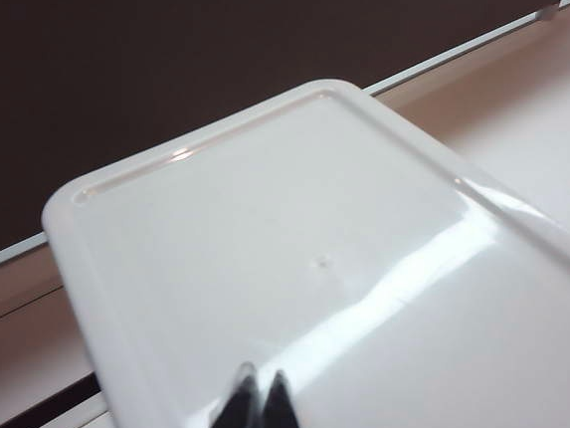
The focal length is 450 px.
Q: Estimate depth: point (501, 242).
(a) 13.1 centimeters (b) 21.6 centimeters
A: a
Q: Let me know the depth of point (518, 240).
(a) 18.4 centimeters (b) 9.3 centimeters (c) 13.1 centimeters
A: c
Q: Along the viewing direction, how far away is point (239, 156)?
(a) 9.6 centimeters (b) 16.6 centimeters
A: b
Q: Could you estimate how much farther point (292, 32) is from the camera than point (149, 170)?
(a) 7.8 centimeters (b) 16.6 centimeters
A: b
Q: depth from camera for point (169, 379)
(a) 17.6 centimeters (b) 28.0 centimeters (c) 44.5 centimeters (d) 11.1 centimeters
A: d
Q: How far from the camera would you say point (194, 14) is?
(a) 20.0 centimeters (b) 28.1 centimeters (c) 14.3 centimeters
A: b
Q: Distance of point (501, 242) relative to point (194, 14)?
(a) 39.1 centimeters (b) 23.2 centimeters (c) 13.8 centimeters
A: b
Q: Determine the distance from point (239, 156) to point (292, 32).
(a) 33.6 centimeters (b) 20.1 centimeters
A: b
